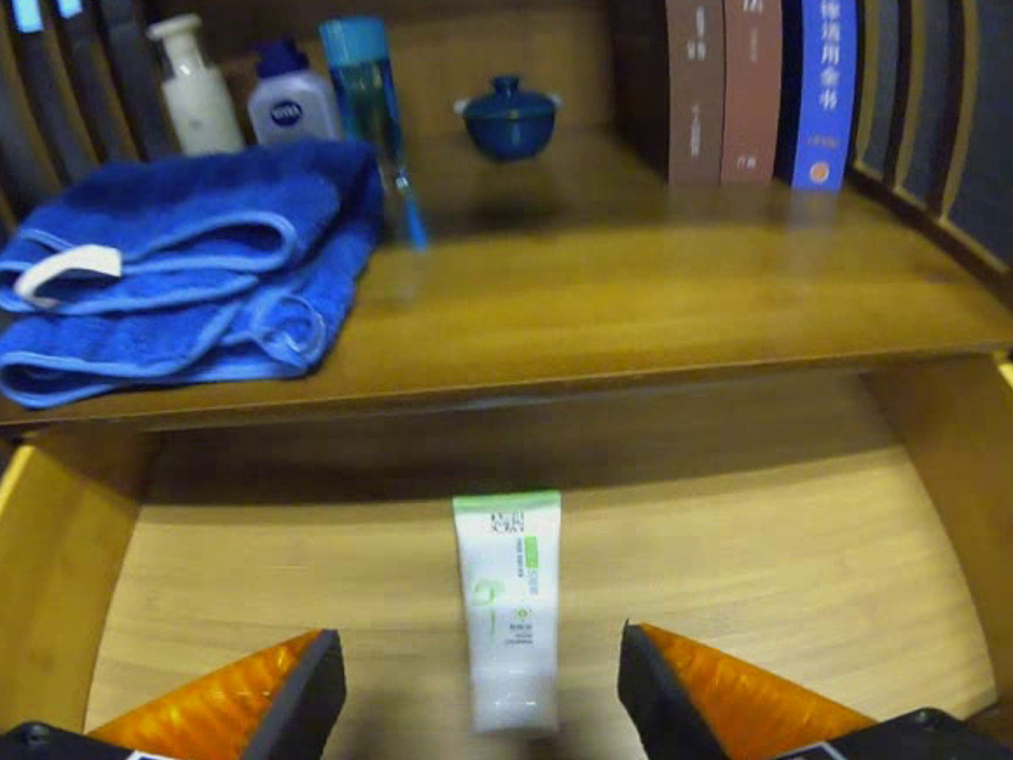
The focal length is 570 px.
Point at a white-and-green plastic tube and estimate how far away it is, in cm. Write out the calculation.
Position in the image: (507, 605)
Edge pixels: (463, 614), (558, 610)
Apparent span = sqrt((558 - 463)^2 + (614 - 610)^2) = 95 px
Real span ≈ 4.3 cm
Depth = focal length * real span / apparent span = 570 * 4.3 / 95 = 25.8 cm
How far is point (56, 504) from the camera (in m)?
0.237
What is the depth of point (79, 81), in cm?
24.7
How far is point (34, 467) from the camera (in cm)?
22.3
